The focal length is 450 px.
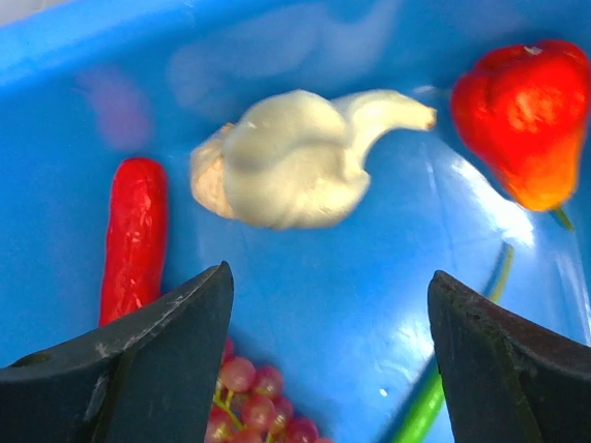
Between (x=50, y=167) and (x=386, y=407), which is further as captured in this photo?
(x=386, y=407)

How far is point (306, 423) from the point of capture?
25.0 cm

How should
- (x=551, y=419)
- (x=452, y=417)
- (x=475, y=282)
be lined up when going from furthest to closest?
(x=475, y=282)
(x=452, y=417)
(x=551, y=419)

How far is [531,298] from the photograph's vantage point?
231 mm

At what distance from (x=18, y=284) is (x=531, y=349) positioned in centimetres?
20.6

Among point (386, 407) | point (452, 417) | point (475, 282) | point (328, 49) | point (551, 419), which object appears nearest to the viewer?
point (551, 419)

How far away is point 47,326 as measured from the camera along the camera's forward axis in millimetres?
211

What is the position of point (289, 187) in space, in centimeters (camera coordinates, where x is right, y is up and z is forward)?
(-0.2, 1.6, 21.1)

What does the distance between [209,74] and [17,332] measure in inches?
5.39

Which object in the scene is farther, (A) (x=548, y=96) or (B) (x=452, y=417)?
(A) (x=548, y=96)

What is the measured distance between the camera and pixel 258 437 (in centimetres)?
23.9

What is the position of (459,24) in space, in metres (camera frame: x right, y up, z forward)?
(0.062, 0.074, 0.163)

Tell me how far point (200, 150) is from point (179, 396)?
0.456ft

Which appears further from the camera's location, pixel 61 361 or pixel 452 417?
pixel 452 417

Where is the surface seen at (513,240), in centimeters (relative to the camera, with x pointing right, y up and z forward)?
(11.6, -1.0, 22.8)

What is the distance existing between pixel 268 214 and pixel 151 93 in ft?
0.25

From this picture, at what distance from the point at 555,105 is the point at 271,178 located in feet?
0.40

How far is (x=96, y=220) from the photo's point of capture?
24.6cm

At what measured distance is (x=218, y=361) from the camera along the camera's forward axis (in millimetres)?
137

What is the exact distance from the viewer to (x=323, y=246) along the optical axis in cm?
25.2

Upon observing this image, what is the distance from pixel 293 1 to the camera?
12.6 cm

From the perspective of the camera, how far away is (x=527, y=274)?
0.752 feet

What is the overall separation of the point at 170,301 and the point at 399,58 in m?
0.14
